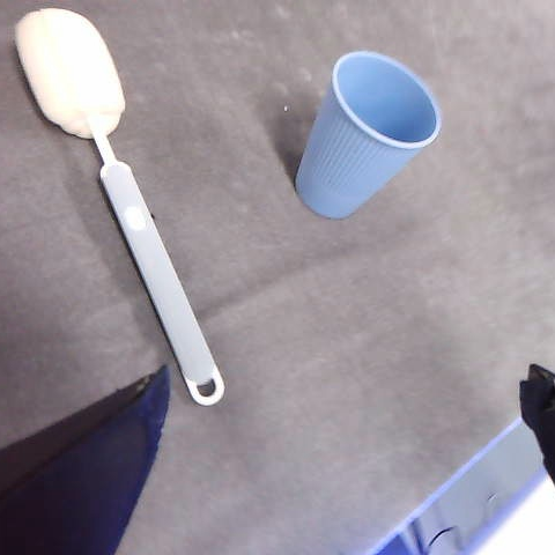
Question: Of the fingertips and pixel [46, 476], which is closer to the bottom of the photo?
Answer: Pixel [46, 476].

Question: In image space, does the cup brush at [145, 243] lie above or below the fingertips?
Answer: Above.

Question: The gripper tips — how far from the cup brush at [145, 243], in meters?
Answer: 0.235 meters.

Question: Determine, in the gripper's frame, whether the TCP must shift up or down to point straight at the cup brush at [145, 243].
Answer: Down.

